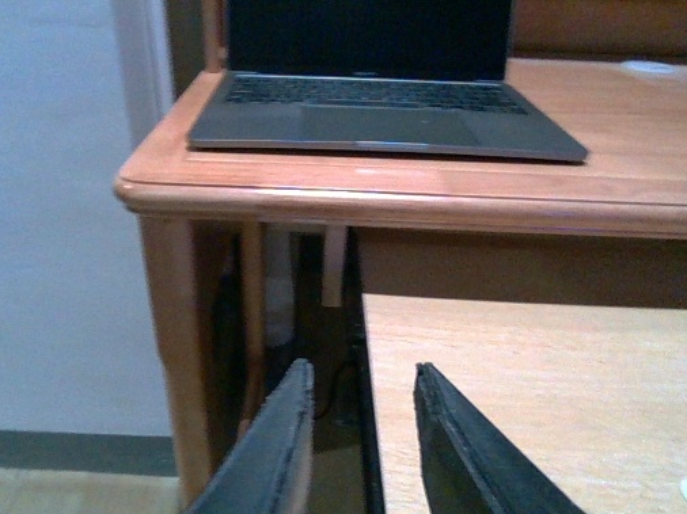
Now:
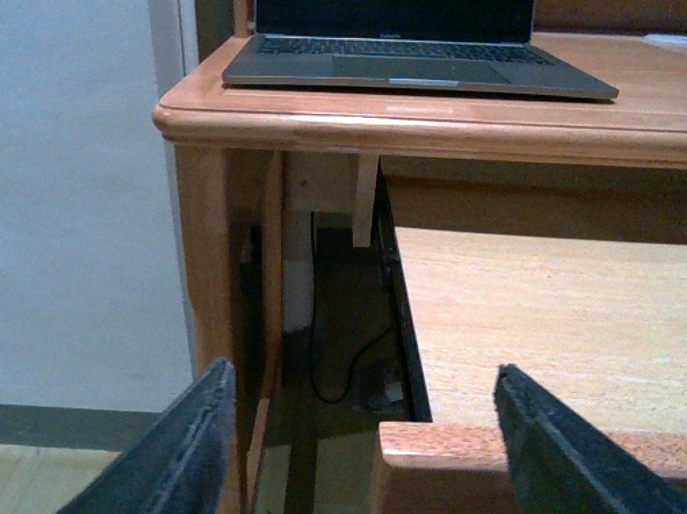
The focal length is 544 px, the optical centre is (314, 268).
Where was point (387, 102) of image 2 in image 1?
[356, 166]
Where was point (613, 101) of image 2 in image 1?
[583, 161]
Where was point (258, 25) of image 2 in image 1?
[230, 57]
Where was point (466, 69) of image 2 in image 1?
[437, 125]
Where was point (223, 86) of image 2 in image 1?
[189, 148]
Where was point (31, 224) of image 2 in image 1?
[4, 255]
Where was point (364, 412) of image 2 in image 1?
[346, 427]
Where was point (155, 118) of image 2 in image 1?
[116, 191]
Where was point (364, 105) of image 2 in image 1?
[331, 172]
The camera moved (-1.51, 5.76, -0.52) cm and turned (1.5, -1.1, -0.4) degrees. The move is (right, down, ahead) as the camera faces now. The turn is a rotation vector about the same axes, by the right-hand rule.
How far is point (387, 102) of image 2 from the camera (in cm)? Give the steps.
Same point in image 1: (356, 166)
Lens distortion: small
Corrected for the turn = (356, 166) rotated by (-1.5, 1.1, 0.4) degrees = (367, 181)
Shift in y = 181 - 102 = 79 px
Pixels from centre = 181 - 268 = -87 px
Depth = (focal length * move down - pixels from centre * move ahead) / shift = (544 * 5.76 - (-87) * (-0.52)) / 79 = (3133.44 - 45.24) / 79 = 3088.2 / 79 = 39.1 cm
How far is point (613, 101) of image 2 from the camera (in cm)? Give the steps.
Same point in image 1: (583, 161)
Lens distortion: small
Corrected for the turn = (583, 161) rotated by (-1.5, 1.1, 0.4) degrees = (595, 177)
Shift in y = 177 - 101 = 76 px
Pixels from centre = 177 - 268 = -91 px
Depth = (focal length * move down - pixels from centre * move ahead) / shift = (544 * 5.76 - (-91) * (-0.52)) / 76 = (3133.44 - 47.32) / 76 = 3086.12 / 76 = 40.6 cm
